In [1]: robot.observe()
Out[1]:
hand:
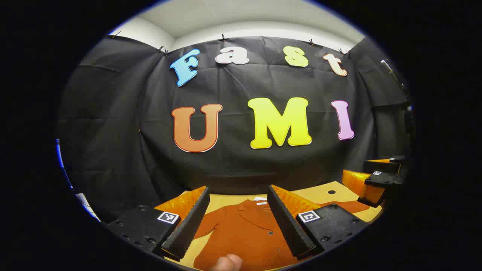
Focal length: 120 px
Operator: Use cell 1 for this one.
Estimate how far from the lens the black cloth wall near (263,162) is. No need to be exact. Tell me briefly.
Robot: The black cloth wall near (263,162) sits about 0.63m away.
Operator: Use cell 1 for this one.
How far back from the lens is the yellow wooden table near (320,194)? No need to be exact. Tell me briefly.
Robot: That's 0.51m.
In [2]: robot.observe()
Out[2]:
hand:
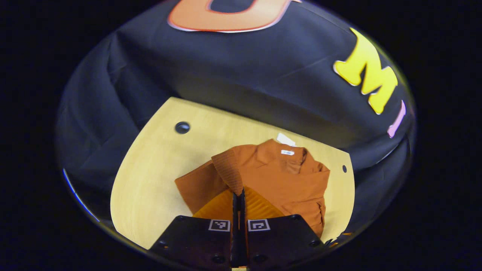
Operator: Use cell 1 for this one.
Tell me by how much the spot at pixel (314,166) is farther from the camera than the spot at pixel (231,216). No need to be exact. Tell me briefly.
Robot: by 0.15m
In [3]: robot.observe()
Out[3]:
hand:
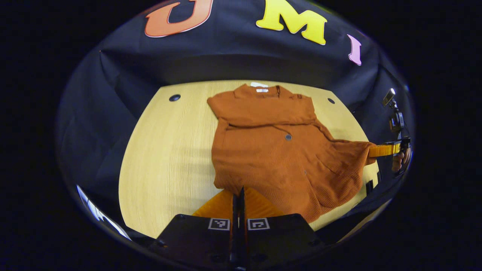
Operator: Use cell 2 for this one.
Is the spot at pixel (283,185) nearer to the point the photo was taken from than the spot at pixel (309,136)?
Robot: yes
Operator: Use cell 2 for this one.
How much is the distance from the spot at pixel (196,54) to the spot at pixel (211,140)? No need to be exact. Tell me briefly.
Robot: The distance is about 0.31m.
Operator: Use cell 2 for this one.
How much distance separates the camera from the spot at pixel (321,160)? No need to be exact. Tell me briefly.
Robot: I'd say 0.43m.
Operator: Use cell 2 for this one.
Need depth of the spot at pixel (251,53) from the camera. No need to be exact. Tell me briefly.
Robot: Somewhere near 0.21m.
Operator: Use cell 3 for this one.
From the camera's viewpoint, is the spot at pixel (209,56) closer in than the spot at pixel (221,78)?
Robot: yes
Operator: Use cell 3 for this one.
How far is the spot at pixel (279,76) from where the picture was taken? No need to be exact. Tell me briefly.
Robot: It's about 0.42m away.
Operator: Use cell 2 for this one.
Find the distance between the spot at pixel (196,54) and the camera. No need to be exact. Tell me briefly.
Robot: The camera is 0.21m from the spot at pixel (196,54).
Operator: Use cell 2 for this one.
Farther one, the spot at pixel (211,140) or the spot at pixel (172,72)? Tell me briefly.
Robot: It would be the spot at pixel (211,140).
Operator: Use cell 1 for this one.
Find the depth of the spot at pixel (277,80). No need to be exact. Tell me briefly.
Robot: Maybe 0.61m.
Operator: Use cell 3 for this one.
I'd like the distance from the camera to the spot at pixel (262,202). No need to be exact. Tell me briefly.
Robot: 0.09m or so.
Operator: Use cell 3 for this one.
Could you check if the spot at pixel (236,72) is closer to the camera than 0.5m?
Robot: yes
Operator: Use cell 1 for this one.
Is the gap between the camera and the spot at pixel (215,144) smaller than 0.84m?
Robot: yes
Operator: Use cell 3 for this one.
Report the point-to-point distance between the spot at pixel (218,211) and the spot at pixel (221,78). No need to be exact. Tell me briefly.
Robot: Approximately 0.47m.
